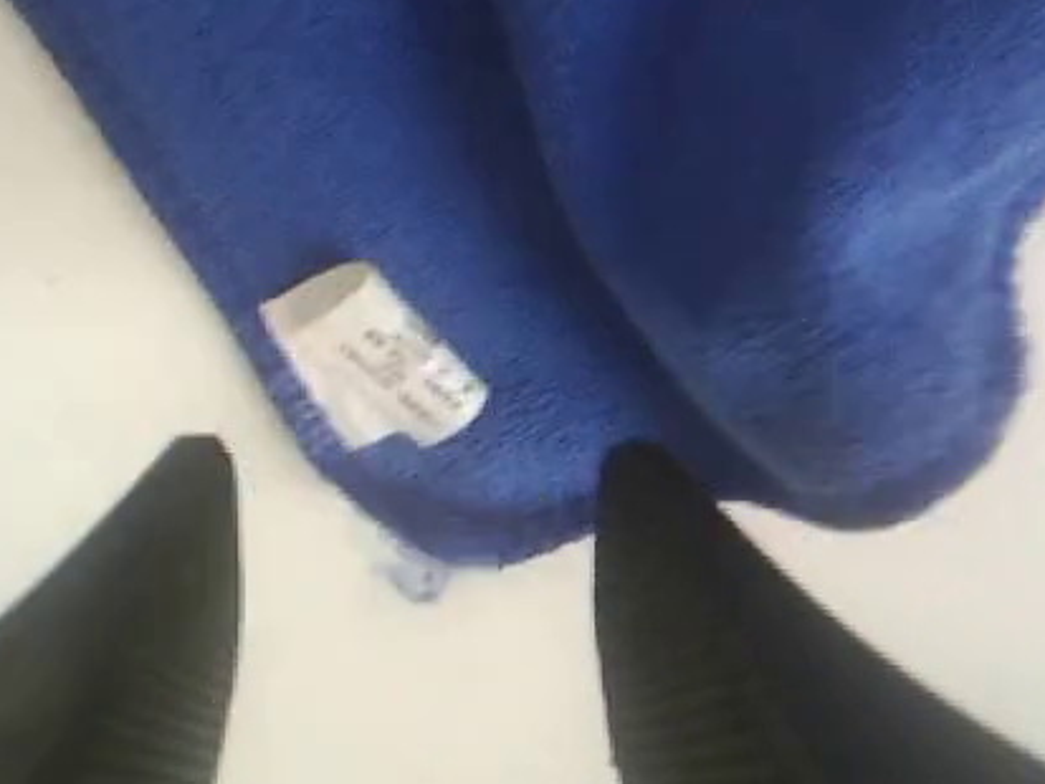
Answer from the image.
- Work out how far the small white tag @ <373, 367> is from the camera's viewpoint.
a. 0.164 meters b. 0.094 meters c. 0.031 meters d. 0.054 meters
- a. 0.164 meters
